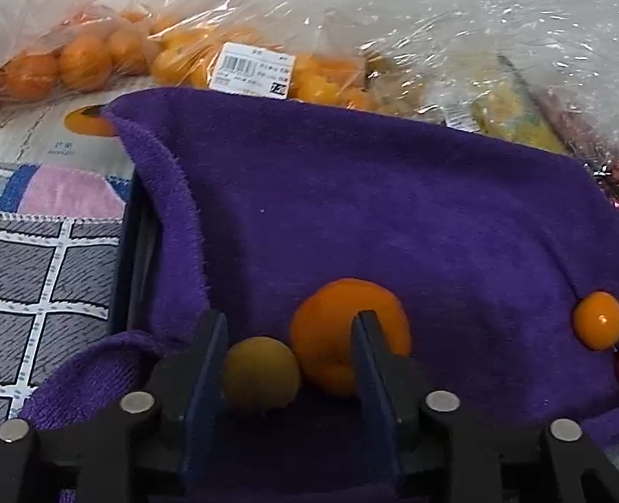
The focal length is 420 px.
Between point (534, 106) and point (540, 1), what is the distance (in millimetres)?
92

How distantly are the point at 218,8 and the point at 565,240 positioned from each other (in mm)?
302

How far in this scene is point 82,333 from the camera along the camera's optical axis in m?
0.142

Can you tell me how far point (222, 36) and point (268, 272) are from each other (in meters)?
0.184

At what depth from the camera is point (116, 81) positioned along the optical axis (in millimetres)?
271

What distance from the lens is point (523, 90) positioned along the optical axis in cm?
30.5

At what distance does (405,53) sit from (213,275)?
24.0 centimetres

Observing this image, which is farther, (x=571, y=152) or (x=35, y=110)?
(x=571, y=152)

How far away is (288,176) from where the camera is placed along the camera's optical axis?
0.764 ft

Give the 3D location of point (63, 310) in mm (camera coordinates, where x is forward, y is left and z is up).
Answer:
(146, 96, -25)

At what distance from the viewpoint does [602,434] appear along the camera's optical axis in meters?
0.133

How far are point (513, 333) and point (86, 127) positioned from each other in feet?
0.896

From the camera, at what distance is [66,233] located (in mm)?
174

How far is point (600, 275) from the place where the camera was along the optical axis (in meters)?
0.251

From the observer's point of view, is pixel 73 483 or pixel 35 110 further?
pixel 35 110

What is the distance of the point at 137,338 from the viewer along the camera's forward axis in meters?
0.116

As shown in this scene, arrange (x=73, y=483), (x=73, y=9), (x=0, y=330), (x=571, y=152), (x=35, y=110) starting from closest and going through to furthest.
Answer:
(x=73, y=483) < (x=0, y=330) < (x=73, y=9) < (x=35, y=110) < (x=571, y=152)

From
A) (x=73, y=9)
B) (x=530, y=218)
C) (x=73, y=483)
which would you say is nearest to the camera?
(x=73, y=483)

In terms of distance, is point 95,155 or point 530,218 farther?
point 530,218

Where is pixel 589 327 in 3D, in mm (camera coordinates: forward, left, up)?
(201, -159, -46)

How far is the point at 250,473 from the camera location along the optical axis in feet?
0.423

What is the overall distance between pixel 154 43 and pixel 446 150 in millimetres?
224

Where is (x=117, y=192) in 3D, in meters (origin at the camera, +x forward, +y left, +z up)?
(0.199, 0.099, 0.029)
